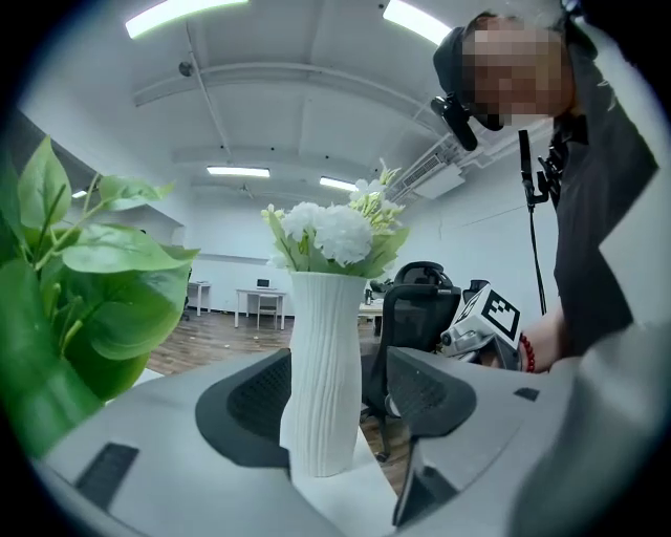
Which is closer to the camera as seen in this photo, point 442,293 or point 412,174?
point 442,293

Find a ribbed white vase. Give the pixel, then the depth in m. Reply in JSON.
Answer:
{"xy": [323, 368], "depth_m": 0.126}

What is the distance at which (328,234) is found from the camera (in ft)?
0.376

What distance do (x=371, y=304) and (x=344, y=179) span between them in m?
2.591

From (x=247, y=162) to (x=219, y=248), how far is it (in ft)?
6.846

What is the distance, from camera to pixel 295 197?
369.1 centimetres

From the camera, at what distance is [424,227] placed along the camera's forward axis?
3.399 meters

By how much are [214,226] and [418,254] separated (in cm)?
502.6

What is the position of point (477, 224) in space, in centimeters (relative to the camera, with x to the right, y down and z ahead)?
(244.3, -77.7, 218.1)

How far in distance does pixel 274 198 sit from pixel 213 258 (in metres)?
2.125

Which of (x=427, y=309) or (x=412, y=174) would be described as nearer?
(x=427, y=309)

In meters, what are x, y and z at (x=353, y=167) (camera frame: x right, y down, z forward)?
(0.342, -2.147, 2.981)

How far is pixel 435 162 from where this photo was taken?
6.529 feet

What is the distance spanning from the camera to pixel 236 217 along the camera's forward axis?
11.217 ft

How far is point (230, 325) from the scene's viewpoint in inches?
102.48

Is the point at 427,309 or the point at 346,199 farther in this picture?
the point at 346,199

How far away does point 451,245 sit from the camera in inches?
106.79

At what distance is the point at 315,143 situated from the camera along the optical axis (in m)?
2.379
